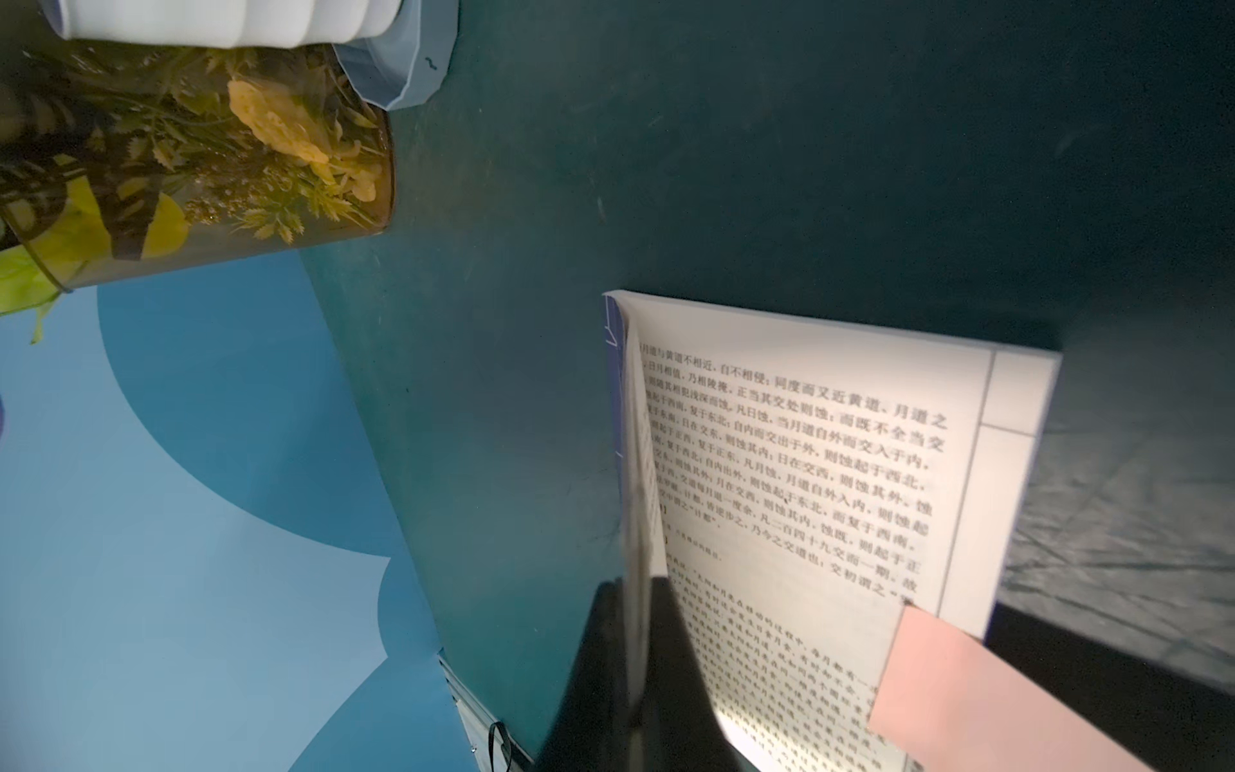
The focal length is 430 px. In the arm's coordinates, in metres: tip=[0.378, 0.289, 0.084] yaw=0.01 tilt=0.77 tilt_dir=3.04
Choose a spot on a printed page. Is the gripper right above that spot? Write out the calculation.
Printed page: pixel (801, 468)
Spot straight below the gripper: (777, 485)
Gap right in the picture ≈ 0.007 m
Gap up in the picture ≈ 0.009 m
Picture right, in the arm's axes = (cos(yaw), sin(yaw)) = (cos(0.01), sin(0.01)) = (1.000, 0.010)
Picture up, in the arm's axes = (-sin(yaw), cos(yaw)) = (-0.010, 1.000)
Move = gap right · picture right + gap up · picture up = 0.007 · (1.000, 0.010) + 0.009 · (-0.010, 1.000) = (0.007, 0.009) m
Target = tip + move = (0.378, 0.289) + (0.007, 0.009) = (0.385, 0.298) m
Length of the move = √(0.007² + 0.009²) = 0.011 m
Lined up (within 0.02 m)? 0.011 < 0.02, so yes
